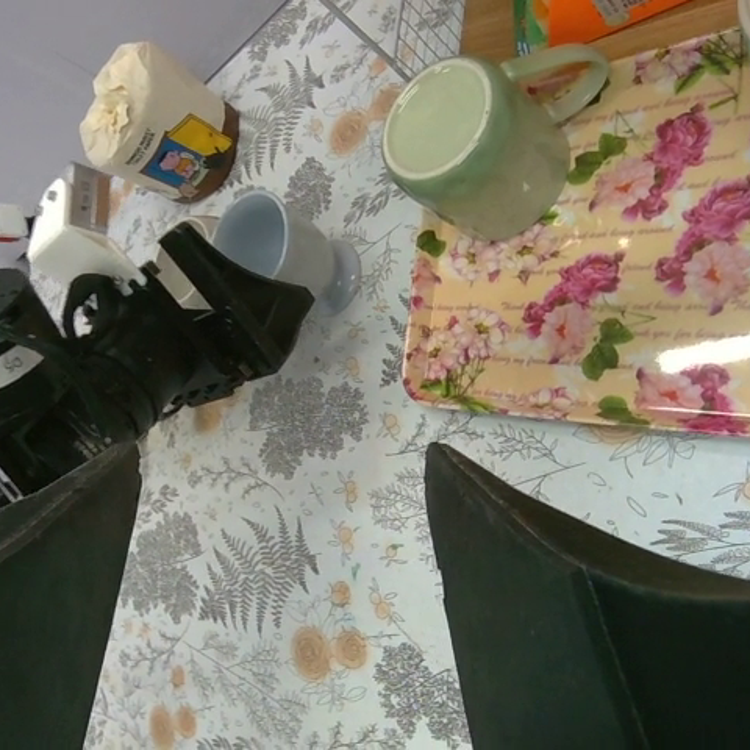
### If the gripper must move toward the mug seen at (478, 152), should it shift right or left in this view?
Right

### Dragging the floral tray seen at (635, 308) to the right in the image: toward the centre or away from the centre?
Away from the centre

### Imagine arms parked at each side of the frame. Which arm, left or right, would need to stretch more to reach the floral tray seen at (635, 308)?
Left

